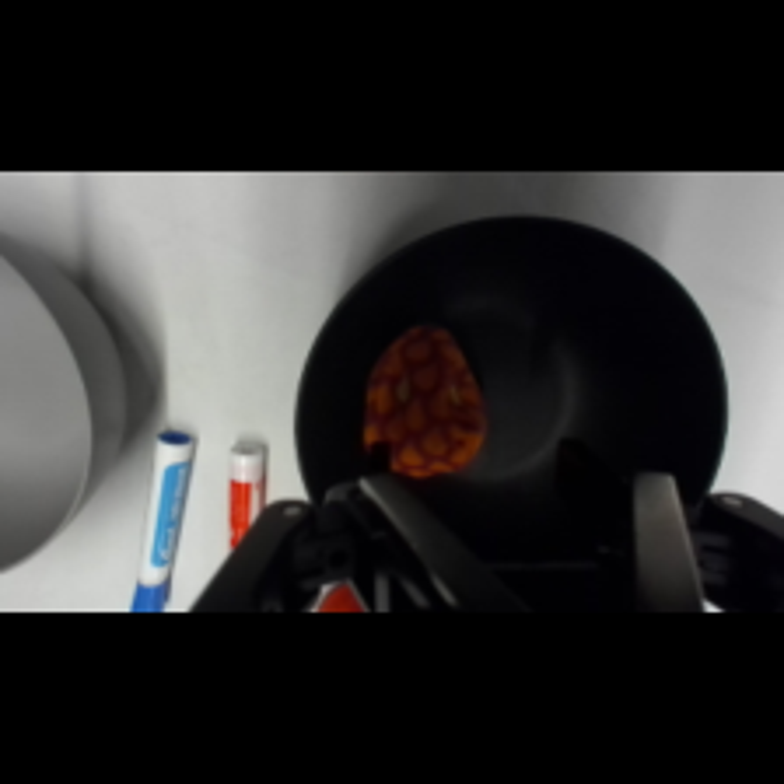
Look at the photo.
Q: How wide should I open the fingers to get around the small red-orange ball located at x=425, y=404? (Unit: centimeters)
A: 5.6 centimeters or so.
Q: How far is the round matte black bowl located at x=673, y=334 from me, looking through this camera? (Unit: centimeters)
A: Looks like 17.4 centimeters.
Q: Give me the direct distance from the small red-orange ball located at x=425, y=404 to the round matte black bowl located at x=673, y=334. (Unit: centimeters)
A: I'd say 10.8 centimeters.
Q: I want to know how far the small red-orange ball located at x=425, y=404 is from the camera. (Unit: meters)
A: Close to 0.203 meters.
